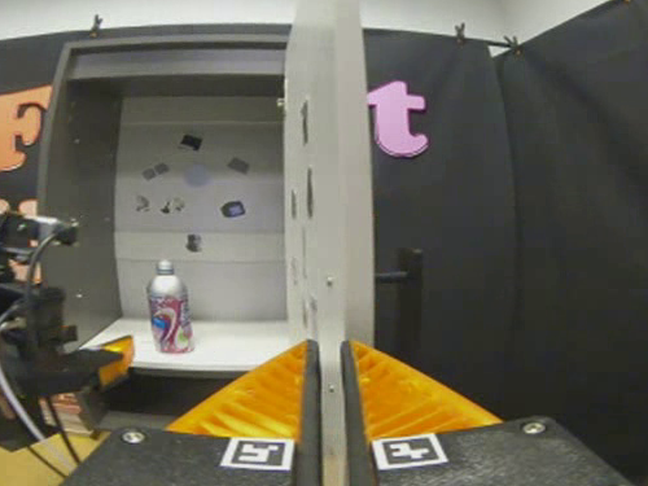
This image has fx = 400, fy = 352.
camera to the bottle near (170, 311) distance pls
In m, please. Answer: Roughly 0.627m.
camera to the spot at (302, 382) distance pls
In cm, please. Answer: The spot at (302, 382) sits about 11.6cm away.
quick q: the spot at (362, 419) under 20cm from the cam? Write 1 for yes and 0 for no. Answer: 1
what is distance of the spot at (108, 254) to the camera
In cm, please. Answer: About 70.8cm from the camera.
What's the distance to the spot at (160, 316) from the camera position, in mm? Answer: Approximately 623mm.
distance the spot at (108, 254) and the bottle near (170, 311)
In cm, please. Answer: Just about 21.8cm.
